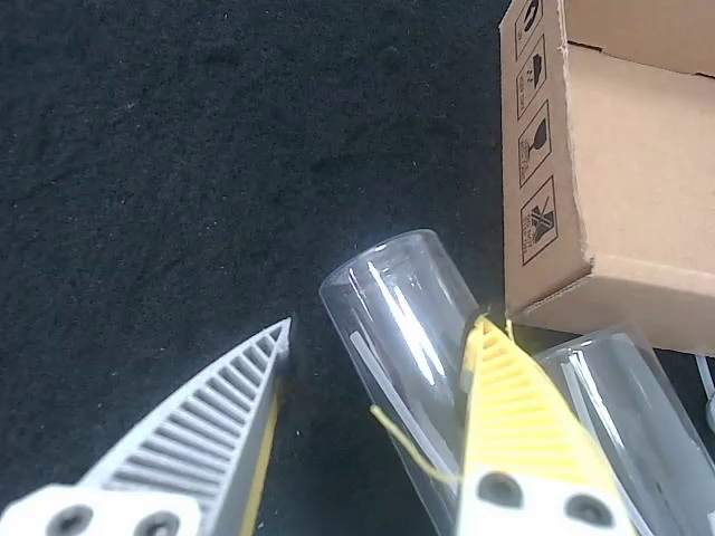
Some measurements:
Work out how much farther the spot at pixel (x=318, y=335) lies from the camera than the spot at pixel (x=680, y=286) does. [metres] around 0.035 meters
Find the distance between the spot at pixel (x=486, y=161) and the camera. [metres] around 0.221 meters
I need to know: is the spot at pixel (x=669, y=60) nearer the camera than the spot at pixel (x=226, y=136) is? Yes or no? no
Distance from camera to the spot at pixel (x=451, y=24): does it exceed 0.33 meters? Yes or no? no
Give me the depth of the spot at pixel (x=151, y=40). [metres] around 0.221 meters
